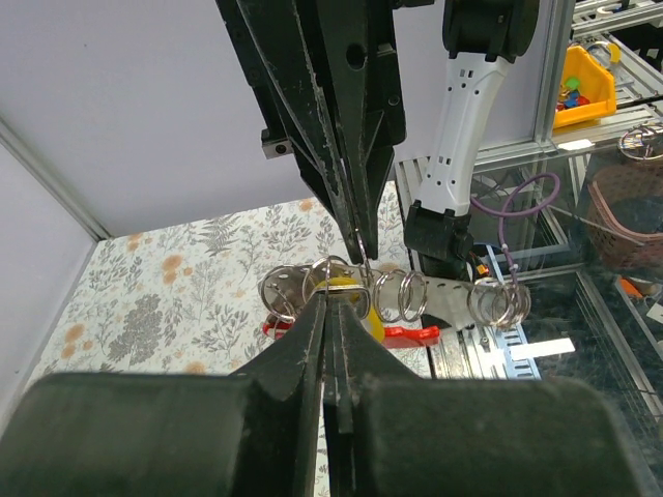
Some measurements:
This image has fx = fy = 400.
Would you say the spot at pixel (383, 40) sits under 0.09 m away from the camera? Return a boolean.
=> False
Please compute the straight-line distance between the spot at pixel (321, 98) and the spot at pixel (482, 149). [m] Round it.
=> The 3D distance between the spot at pixel (321, 98) and the spot at pixel (482, 149) comes to 0.76 m.
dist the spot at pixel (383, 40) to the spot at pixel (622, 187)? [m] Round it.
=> A string stretched from the spot at pixel (383, 40) to the spot at pixel (622, 187) would measure 0.70 m.
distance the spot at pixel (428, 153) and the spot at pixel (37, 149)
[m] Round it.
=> Going straight from the spot at pixel (428, 153) to the spot at pixel (37, 149) covers 0.82 m.
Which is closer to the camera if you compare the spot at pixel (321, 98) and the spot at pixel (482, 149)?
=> Of the spot at pixel (321, 98) and the spot at pixel (482, 149), nearest the camera position is the spot at pixel (321, 98).
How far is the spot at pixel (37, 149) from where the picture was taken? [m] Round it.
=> Seen from the camera, the spot at pixel (37, 149) lies at a depth of 0.82 m.
